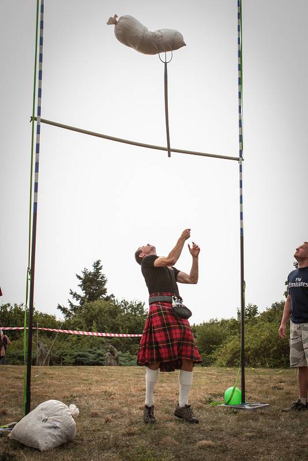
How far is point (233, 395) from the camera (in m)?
4.32
